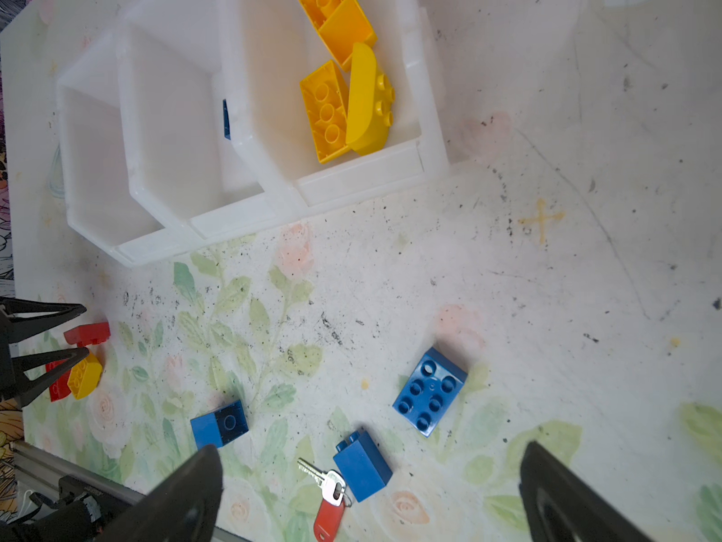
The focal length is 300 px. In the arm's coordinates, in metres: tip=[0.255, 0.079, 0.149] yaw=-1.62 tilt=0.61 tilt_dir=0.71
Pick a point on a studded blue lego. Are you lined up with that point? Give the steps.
Studded blue lego: at (437, 380)
Where the gripper would land if lowered straight down: (456, 352)
Gap right in the image ≈ -0.009 m
Gap up in the image ≈ -0.015 m
Image right, in the arm's axes = (cos(yaw), sin(yaw)) = (cos(-1.62), sin(-1.62)) = (-0.049, -0.999)
Image up, in the arm's axes = (-sin(yaw), cos(yaw)) = (0.999, -0.049)
Move = gap right × image right + gap up × image up = -0.009 × (-0.049, -0.999) + (-0.015) × (0.999, -0.049) = (-0.015, 0.010) m
New position = tip + move = (0.255, 0.079) + (-0.015, 0.010) = (0.240, 0.089) m
Length of the move = √((-0.015)² + 0.010²) = 0.018 m
Lined up (within 0.02 m)? 0.018 < 0.02, so yes
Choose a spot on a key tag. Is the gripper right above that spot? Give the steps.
Key tag: at (329, 518)
Where the gripper would land if lowered straight down: (456, 352)
Gap right in the image ≈ -0.107 m
Gap up in the image ≈ -0.149 m
Image right, in the arm's axes = (cos(yaw), sin(yaw)) = (cos(-1.62), sin(-1.62)) = (-0.049, -0.999)
Image up, in the arm's axes = (-sin(yaw), cos(yaw)) = (0.999, -0.049)
Move = gap right × image right + gap up × image up = -0.107 × (-0.049, -0.999) + (-0.149) × (0.999, -0.049) = (-0.144, 0.114) m
New position = tip + move = (0.255, 0.079) + (-0.144, 0.114) = (0.111, 0.193) m
Length of the move = √((-0.144)² + 0.114²) = 0.184 m
Lined up (within 0.02 m)? 0.184 ≥ 0.02, so no
